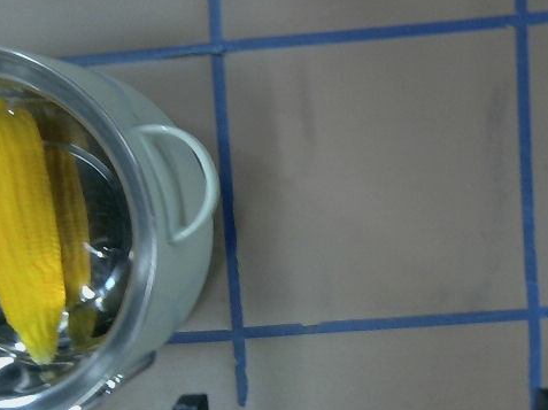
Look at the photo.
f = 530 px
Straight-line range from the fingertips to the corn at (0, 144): 31.5 centimeters.
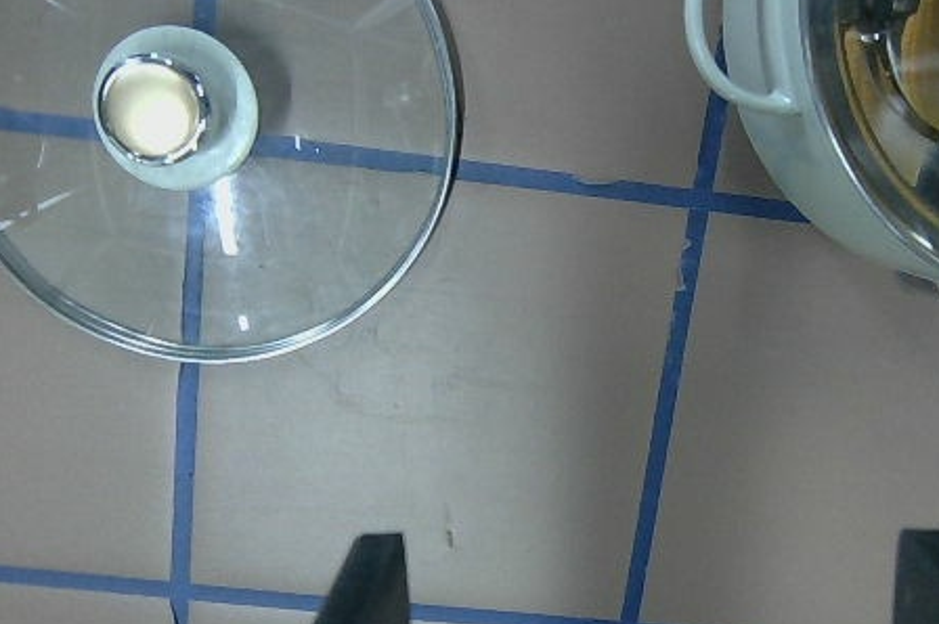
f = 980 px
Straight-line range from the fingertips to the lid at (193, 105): 31.4 centimeters.
